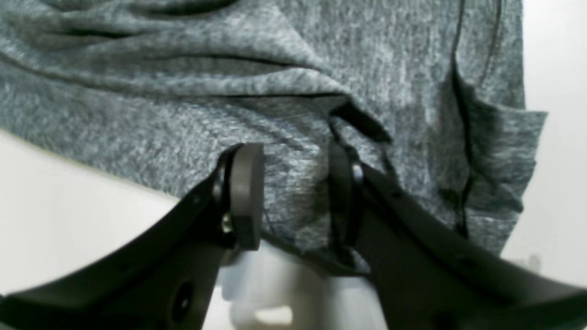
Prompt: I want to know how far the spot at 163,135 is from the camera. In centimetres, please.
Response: Roughly 11.4 cm.

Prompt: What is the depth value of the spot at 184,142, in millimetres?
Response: I'd estimate 114 mm.

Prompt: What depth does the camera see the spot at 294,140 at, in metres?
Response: Roughly 0.114 m.

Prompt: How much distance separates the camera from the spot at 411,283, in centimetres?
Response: Maybe 6.4 cm.

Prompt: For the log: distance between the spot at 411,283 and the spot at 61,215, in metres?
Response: About 0.162 m apart.

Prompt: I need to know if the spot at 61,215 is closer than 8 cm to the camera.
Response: no

